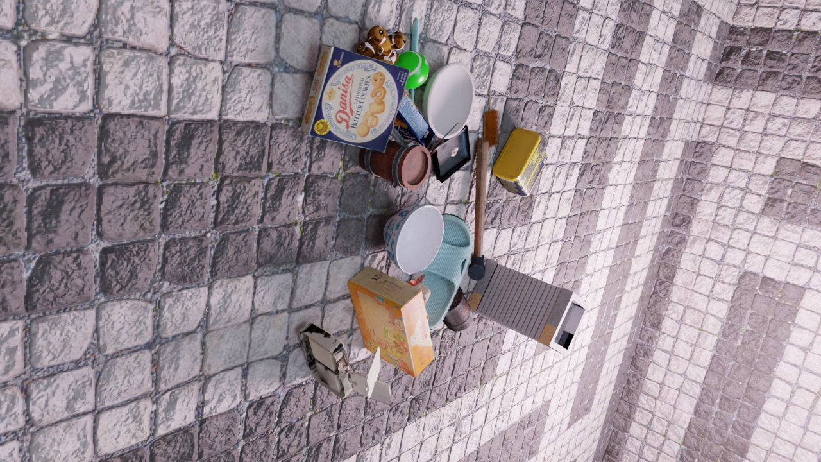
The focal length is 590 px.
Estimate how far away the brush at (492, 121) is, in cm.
134.7
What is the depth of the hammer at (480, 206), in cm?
138.3
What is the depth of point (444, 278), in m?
1.264
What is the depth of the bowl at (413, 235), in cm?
119.0
